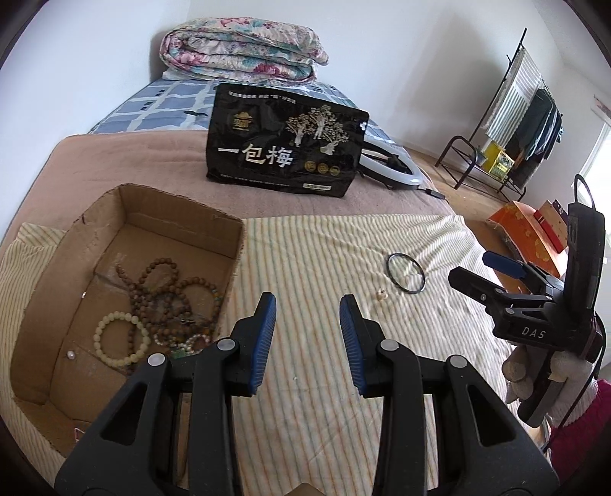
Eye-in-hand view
> What is the direct line distance between the striped cloth at (325, 382) and the box at (183, 214)?
About 21.8 centimetres.
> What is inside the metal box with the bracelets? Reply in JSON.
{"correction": "The box is cardboard, not metal", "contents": "beaded bracelets or strands"}
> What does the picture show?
A gripper reaches over a bed with a cardboard box of beaded jewelry, a dark bangle and a black package on it.
> Work out how far the box at (183, 214) is from the camera's viewpoint.
About 22.0 centimetres.
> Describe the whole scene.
A bedroom is seen from above a gripper's black jaws, with a striped cloth, an open cardboard box of beads, a dark bangle and a black package on the bed. A folded floral quilt sits at the far end, and clothes hang on a rack in the background. On the right, a gloved hand holds another black gripper device.
> Depth ordering question: the beads at (168, 290) in front of the spot at (199, 155) relative to the camera? Yes or no?
Yes.
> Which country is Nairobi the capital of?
Kenya
> From where this photo was taken, how far away is the striped cloth at (325, 382)?
About 19.6 centimetres.
